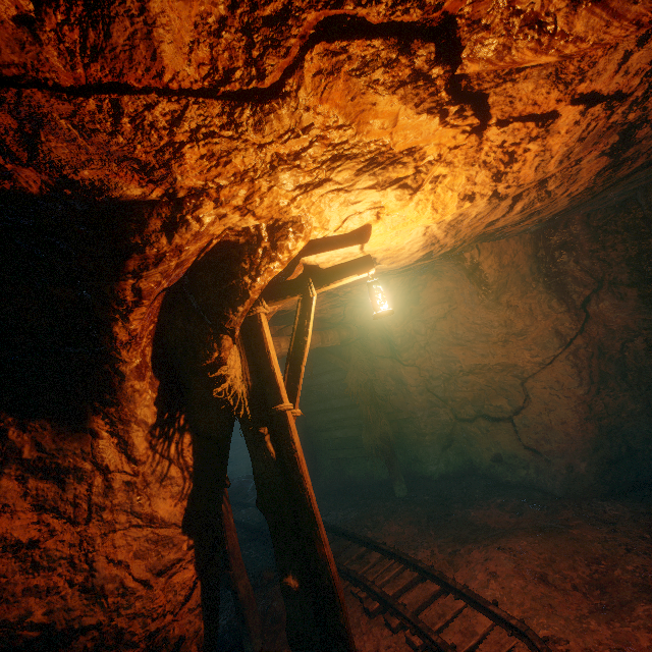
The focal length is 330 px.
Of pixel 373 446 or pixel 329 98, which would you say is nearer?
pixel 329 98

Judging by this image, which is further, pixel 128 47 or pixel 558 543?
pixel 558 543

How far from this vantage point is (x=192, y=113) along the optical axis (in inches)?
55.2

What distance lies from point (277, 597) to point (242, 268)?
503cm

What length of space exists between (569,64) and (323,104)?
1.54 meters

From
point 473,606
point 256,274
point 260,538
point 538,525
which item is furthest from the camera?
point 260,538

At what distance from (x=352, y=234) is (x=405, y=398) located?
17.5 ft

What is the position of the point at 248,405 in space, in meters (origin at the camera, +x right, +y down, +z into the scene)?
(-0.77, 0.79, 3.23)

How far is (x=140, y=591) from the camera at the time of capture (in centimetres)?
248

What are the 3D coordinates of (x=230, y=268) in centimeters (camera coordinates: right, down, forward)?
(-84, -51, 287)

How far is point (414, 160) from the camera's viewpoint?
2.53m

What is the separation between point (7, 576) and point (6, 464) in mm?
680

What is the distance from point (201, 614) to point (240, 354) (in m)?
2.34

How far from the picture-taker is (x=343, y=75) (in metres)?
1.54

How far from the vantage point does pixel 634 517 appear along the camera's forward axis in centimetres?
459

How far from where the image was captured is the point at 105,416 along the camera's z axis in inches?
99.7

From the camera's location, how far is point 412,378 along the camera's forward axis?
740 centimetres

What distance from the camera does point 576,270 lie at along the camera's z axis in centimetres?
571

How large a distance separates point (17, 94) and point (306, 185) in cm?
152

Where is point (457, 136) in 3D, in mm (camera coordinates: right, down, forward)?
(967, -1393, 2391)

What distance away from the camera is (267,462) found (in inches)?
124

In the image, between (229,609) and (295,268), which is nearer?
(295,268)

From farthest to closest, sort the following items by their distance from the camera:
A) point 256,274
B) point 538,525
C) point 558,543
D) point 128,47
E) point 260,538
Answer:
point 260,538
point 538,525
point 558,543
point 256,274
point 128,47
